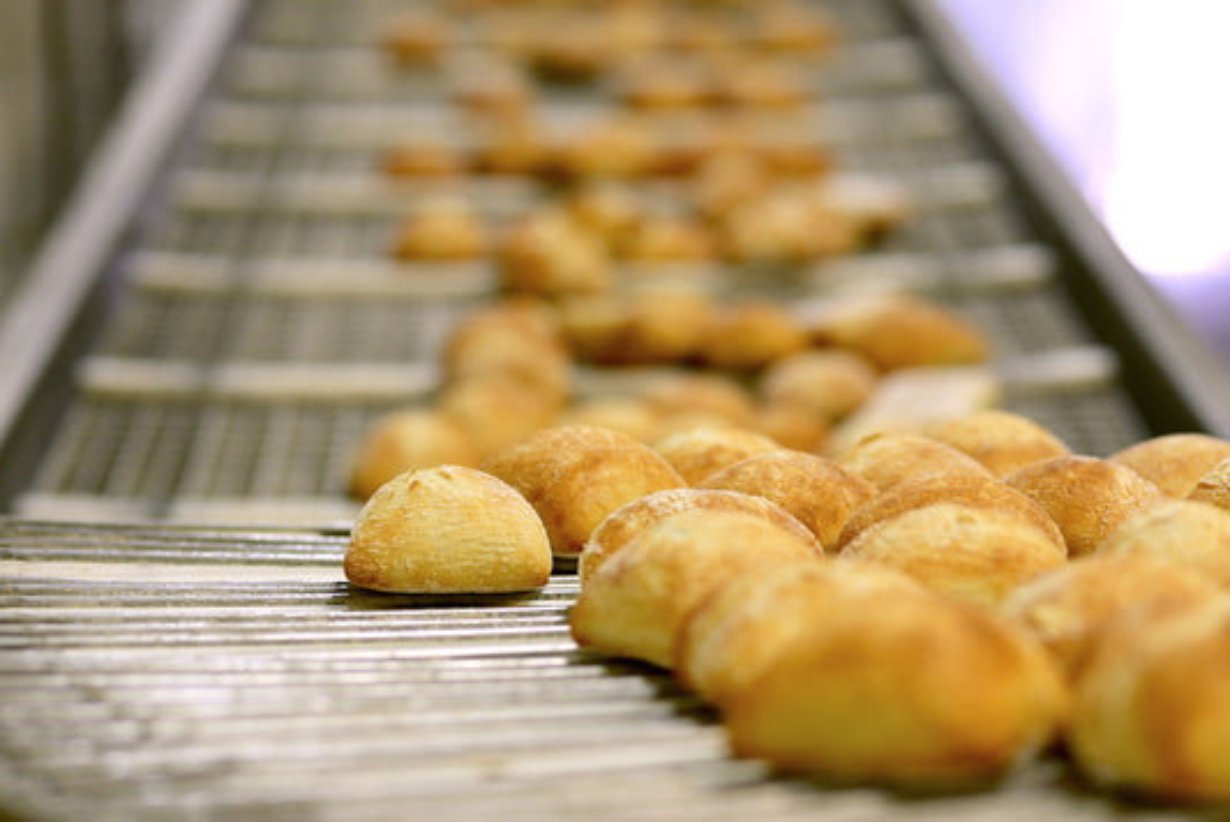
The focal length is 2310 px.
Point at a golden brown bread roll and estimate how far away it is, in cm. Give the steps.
Position in the image: (901, 693)
Opposite edges: (725, 700), (1065, 686)
Apparent span = √((1065 − 725)² + (700 − 686)²) = 340 px
Actual span ≈ 9.0 cm
Distance = focal length × actual span / apparent span = 2310 × 9.0 / 340 = 61.1 cm
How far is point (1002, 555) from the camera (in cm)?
71.8
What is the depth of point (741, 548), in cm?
71.9
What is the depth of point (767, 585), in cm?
67.6
